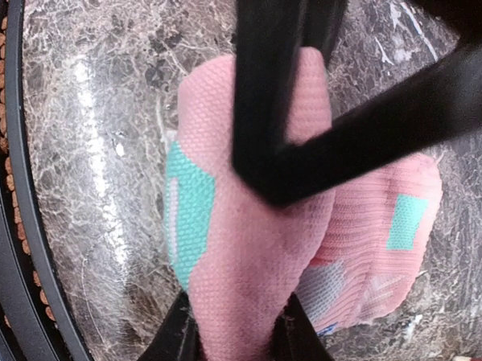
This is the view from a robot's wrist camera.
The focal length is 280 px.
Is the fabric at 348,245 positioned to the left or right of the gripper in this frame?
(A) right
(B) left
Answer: (A)
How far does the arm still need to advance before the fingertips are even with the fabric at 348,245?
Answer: 1.0 cm
